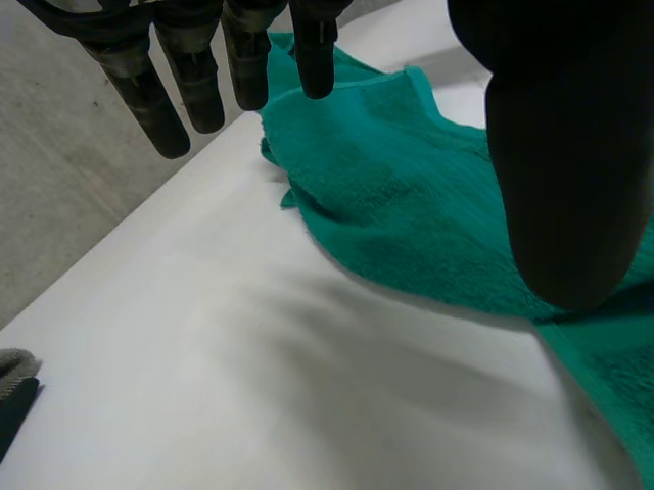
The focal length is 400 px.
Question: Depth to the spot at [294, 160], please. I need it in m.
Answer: ~0.284 m

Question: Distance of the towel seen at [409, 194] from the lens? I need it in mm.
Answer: ~231 mm

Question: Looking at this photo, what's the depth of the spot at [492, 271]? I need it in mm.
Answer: ~182 mm

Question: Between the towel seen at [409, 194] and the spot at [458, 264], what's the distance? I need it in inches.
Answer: ~2.2 in

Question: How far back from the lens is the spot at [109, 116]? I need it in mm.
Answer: ~593 mm

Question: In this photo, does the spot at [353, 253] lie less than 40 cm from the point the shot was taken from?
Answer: yes

